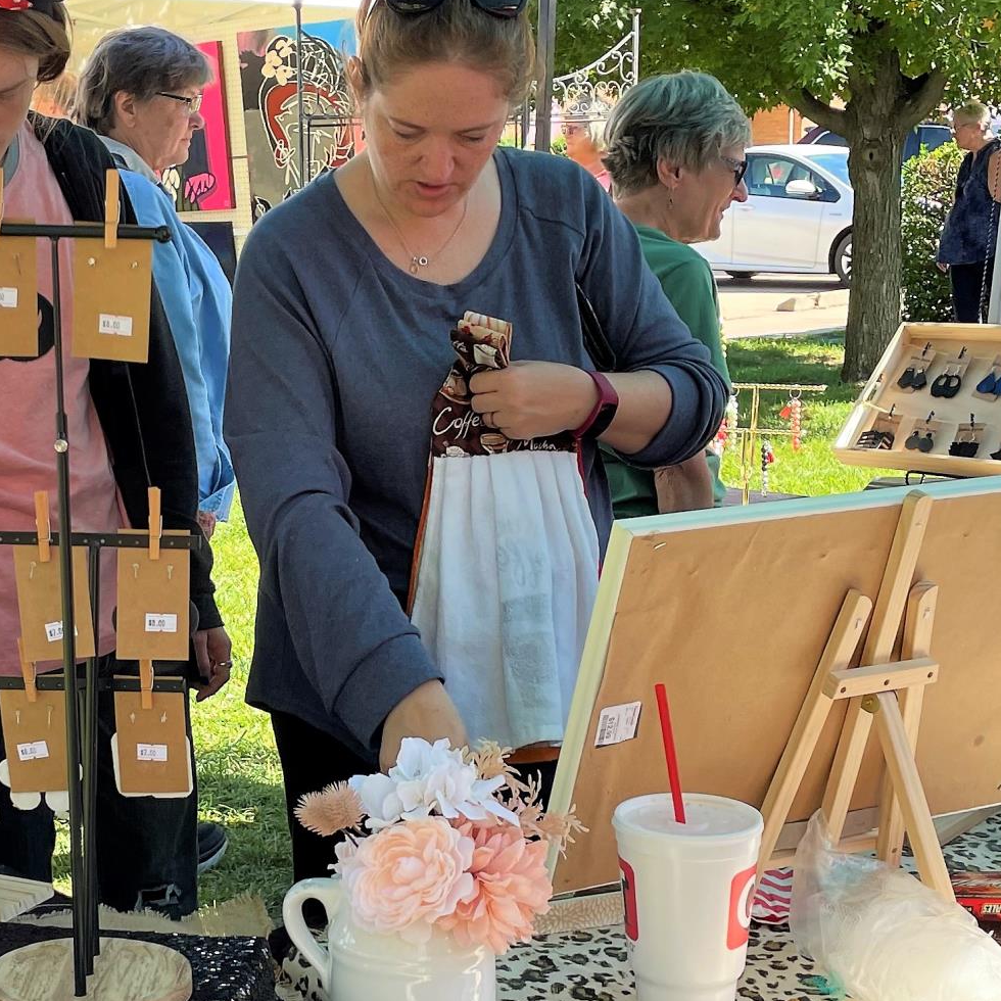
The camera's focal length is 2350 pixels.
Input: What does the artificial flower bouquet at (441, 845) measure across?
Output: 0.17 m
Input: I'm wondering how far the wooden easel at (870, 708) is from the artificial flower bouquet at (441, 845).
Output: 0.46 m
